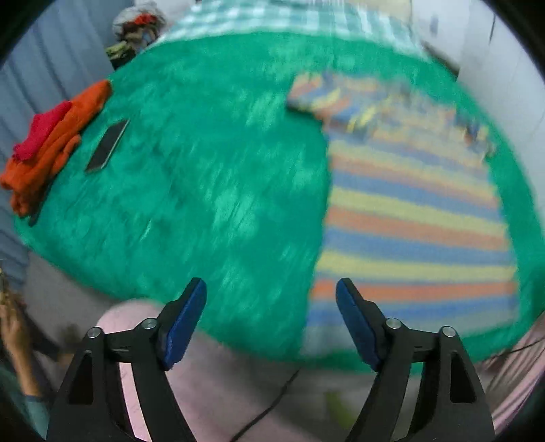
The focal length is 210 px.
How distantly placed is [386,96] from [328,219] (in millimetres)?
317

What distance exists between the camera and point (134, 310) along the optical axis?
0.560 ft

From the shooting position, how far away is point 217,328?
164 millimetres

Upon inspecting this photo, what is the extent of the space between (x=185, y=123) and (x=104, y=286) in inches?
10.61

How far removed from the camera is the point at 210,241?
7.87 inches

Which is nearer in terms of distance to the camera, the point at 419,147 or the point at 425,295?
the point at 425,295

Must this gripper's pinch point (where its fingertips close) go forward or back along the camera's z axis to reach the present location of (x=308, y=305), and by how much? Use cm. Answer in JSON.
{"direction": "forward", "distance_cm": 3.9}

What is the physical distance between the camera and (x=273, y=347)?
15.6cm

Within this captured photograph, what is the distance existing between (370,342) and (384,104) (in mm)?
388

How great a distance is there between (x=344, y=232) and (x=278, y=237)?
0.213ft

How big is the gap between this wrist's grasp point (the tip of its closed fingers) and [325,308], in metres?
0.070

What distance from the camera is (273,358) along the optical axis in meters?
0.152

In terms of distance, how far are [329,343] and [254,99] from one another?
14.15 inches

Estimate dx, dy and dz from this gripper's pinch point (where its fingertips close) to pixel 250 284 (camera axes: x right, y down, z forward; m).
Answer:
(-0.016, 0.015, 0.050)

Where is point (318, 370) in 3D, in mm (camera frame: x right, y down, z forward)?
(42, 121, 144)

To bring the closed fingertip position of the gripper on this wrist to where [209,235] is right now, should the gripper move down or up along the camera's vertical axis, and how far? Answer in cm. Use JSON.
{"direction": "up", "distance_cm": 2.7}

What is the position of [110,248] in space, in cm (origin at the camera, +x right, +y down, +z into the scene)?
(-19.3, 2.5, 20.4)

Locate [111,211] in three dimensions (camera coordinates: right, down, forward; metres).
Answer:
(-0.216, -0.021, 0.230)

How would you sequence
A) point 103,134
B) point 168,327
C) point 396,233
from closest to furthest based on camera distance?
point 168,327
point 396,233
point 103,134

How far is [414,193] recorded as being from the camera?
0.692 ft

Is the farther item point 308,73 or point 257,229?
point 308,73

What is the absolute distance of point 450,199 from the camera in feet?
0.676

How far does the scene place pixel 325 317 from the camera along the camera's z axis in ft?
0.538

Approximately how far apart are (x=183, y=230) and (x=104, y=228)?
5.17 inches

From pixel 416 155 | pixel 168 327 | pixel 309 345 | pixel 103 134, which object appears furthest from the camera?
pixel 103 134

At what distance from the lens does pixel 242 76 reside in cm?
36.2

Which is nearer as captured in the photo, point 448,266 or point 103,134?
point 448,266
